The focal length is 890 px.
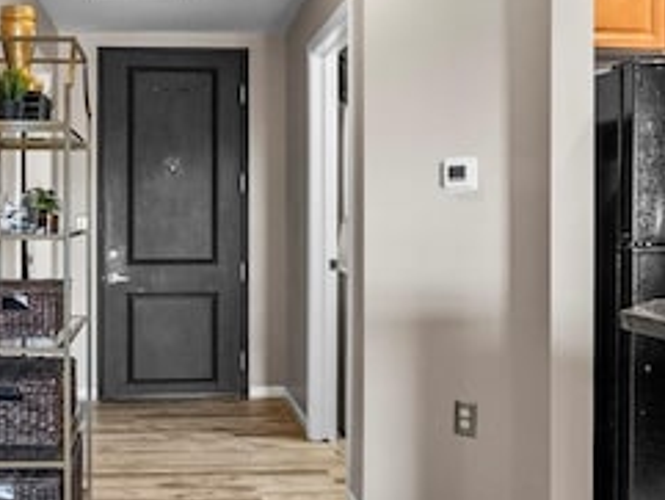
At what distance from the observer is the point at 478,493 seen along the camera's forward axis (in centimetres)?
329

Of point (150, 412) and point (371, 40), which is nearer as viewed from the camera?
point (371, 40)

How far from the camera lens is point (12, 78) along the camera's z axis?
2695mm

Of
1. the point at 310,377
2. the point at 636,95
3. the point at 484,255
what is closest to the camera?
the point at 636,95

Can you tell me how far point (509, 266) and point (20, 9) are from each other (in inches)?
73.2

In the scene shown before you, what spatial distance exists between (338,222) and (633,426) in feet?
7.73

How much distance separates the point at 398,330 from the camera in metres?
3.46

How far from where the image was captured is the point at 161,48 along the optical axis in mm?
5623

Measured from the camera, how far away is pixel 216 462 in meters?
4.34

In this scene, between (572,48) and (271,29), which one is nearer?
(572,48)

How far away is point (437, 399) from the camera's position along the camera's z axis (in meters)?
3.41

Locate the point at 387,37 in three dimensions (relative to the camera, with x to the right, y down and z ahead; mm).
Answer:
(193, -802, 3410)

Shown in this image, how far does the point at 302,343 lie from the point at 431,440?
6.10ft

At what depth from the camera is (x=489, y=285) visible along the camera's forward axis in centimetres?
325

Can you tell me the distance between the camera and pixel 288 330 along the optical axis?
19.0 feet

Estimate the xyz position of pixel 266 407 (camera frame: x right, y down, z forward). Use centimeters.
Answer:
(-43, 97, 555)

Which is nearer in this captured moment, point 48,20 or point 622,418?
point 622,418

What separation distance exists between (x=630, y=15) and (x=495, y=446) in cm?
152

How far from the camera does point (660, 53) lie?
322 centimetres

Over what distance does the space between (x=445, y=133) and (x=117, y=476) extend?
2.14m

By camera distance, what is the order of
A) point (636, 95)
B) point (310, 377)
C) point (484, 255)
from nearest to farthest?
point (636, 95) → point (484, 255) → point (310, 377)

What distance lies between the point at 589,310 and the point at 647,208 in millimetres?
365

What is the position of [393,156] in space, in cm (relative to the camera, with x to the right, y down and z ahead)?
(21, -35, 340)
